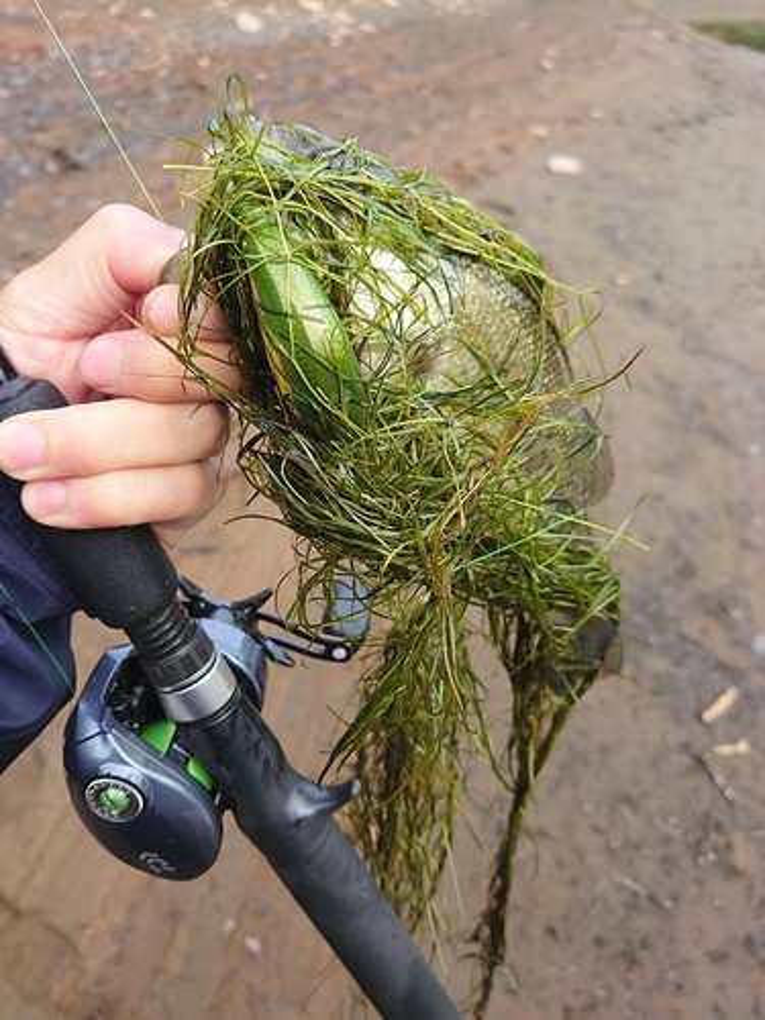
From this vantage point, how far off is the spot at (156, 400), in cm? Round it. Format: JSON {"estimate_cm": 41}
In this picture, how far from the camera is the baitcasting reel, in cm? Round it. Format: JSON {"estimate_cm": 42}
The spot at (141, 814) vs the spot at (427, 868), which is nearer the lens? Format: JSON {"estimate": "spot at (141, 814)"}
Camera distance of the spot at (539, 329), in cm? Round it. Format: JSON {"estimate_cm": 41}
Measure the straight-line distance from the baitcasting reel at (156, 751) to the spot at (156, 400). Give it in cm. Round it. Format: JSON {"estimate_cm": 10}
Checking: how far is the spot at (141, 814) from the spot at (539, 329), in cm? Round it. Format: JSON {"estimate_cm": 19}
